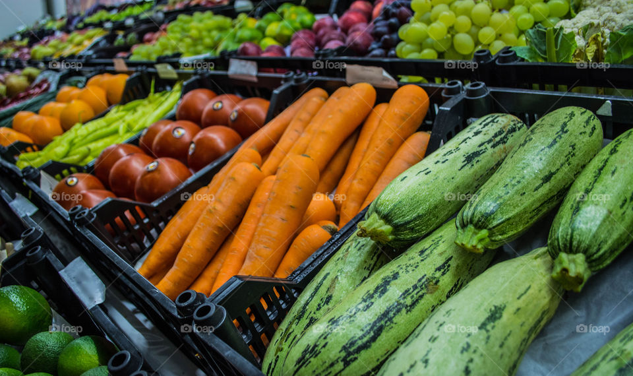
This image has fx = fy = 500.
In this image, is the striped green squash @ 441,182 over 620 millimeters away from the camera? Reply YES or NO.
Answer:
NO
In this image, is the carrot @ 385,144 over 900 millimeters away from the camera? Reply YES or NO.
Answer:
NO
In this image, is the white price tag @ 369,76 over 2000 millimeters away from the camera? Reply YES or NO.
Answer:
NO
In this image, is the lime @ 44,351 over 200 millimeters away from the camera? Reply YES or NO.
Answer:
YES
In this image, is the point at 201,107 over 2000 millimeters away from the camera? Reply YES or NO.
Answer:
NO
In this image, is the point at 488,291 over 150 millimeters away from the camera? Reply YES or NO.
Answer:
YES
